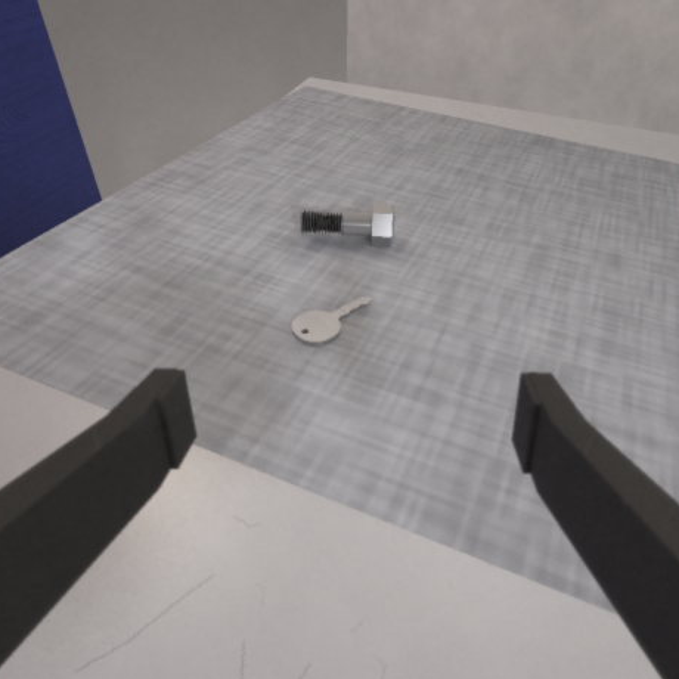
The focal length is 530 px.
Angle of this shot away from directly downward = 48 degrees
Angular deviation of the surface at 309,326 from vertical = 88 degrees
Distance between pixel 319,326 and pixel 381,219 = 10 cm
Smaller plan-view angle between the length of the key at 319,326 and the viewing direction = 58 degrees
